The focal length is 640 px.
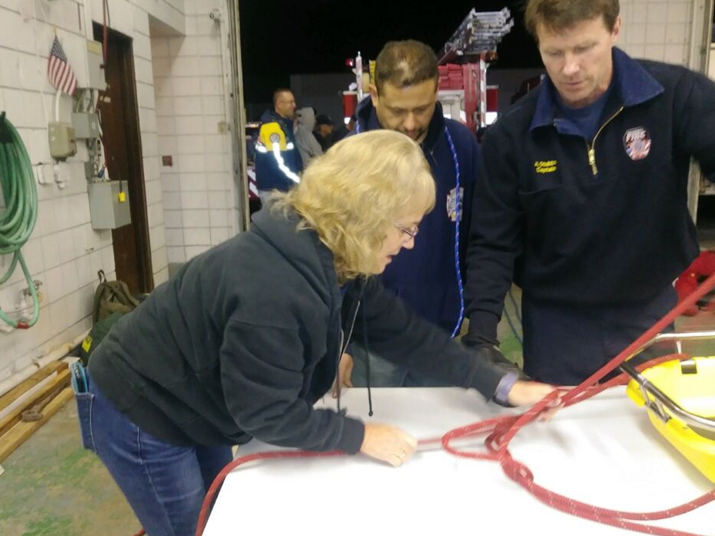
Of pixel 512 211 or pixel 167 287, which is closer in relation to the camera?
pixel 167 287

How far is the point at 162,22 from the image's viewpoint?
5.07 metres

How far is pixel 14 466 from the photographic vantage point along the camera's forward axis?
2.53 m

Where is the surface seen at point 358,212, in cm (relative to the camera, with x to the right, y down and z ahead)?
(0, -9, 99)

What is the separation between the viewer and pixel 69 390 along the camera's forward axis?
3123mm

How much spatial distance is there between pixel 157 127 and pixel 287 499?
534 cm

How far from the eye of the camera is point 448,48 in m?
7.72

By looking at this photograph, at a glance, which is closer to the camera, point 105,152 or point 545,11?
point 545,11

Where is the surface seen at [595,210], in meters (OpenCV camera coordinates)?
(0.53, -0.13, 1.43)

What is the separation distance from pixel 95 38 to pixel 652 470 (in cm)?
399

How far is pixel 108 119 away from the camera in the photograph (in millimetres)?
4334

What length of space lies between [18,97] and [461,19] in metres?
9.40

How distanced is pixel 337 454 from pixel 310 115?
628 centimetres

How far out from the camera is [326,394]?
4.46 feet

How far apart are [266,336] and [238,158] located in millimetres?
5050

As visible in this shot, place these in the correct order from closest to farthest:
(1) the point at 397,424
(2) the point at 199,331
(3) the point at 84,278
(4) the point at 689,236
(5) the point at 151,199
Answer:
1. (2) the point at 199,331
2. (1) the point at 397,424
3. (4) the point at 689,236
4. (3) the point at 84,278
5. (5) the point at 151,199

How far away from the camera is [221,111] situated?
569cm

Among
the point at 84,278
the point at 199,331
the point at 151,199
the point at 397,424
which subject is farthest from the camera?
the point at 151,199

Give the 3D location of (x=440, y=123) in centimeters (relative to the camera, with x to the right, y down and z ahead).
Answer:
(22, -39, 173)

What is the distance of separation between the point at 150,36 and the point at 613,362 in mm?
5364

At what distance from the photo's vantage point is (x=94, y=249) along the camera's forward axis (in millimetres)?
3818

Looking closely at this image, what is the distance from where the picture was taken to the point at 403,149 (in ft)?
3.35
